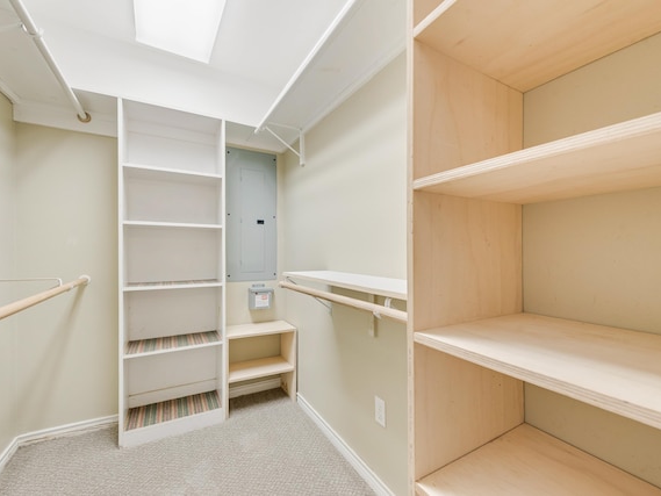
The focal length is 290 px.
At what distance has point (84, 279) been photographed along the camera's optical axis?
197 centimetres

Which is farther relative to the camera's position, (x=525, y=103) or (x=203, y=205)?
(x=203, y=205)

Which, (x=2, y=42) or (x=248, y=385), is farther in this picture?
(x=248, y=385)

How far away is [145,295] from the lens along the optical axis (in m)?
2.21

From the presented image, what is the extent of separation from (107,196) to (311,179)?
4.90 feet

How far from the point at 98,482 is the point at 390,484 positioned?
62.8 inches

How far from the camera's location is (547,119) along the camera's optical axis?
2.68 ft

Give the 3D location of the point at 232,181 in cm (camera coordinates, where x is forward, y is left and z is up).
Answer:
(253, 85, 58)

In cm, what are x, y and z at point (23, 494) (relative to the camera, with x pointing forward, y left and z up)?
(153, 161, -129)

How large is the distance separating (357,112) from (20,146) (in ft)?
7.16

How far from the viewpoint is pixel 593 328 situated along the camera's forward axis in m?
0.70

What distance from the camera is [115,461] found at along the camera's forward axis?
1.76 metres

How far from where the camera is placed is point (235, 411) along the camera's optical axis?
2268 millimetres

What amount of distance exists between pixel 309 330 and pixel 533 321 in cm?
171

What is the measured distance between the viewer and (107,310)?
6.97ft

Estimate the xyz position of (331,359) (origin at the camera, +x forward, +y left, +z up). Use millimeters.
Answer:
(1961, -9, -758)

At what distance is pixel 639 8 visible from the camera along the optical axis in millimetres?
572

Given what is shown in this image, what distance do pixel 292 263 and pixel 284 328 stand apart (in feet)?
1.86

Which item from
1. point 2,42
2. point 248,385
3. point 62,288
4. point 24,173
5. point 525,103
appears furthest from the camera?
point 248,385

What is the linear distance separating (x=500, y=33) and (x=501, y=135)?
261 mm

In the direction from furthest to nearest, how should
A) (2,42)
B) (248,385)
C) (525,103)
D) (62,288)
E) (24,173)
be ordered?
(248,385)
(24,173)
(62,288)
(2,42)
(525,103)

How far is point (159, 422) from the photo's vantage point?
200 centimetres

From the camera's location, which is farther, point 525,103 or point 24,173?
point 24,173
